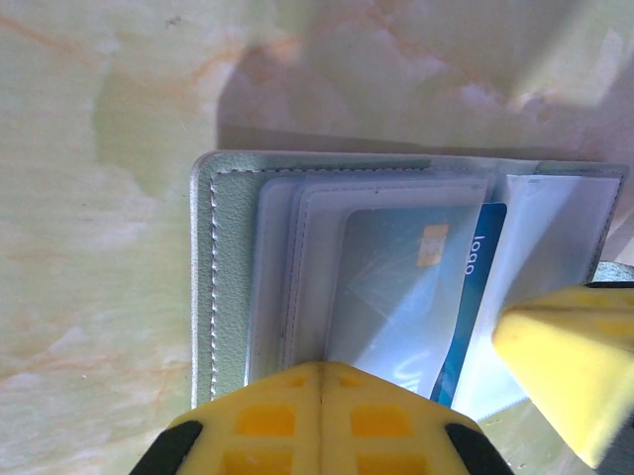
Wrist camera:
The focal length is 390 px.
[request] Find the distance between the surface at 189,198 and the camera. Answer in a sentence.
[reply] The depth is 7.4 cm.
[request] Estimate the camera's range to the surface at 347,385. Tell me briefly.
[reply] About 7.8 cm.
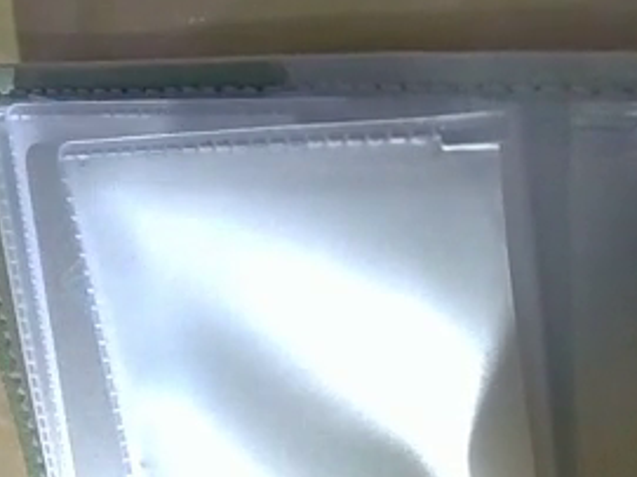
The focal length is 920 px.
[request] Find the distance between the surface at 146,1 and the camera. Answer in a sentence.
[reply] The depth is 11.5 cm.
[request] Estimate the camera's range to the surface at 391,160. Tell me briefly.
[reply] About 9.4 cm.
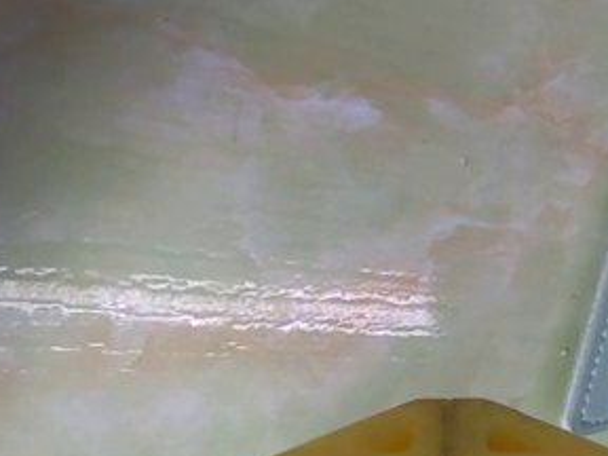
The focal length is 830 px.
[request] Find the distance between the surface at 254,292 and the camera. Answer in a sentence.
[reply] The depth is 14.5 cm.
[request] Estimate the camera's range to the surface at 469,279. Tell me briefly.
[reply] About 16.0 cm.
